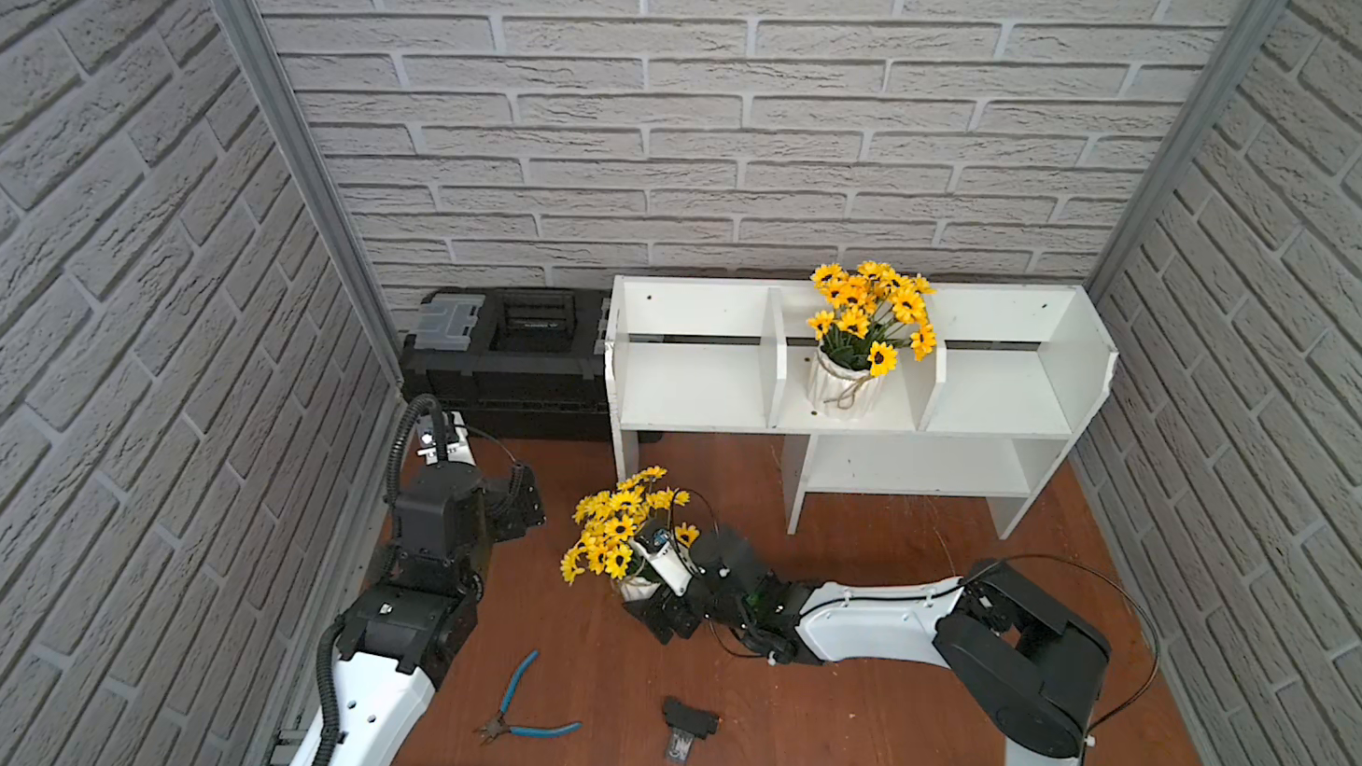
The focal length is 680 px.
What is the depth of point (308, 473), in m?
0.982
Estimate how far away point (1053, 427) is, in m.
0.840
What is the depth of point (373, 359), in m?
1.194
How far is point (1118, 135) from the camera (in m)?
0.926
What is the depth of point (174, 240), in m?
0.717
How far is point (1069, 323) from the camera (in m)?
0.860
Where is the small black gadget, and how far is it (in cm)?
(686, 727), 83.5 cm
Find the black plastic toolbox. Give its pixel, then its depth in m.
(494, 363), 1.016 m
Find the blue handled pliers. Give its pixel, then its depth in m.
(499, 728), 0.840 m
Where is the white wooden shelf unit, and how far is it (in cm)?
(1011, 372), 90.2 cm
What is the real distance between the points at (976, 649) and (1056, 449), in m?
0.466
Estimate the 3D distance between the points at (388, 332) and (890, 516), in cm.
89.8
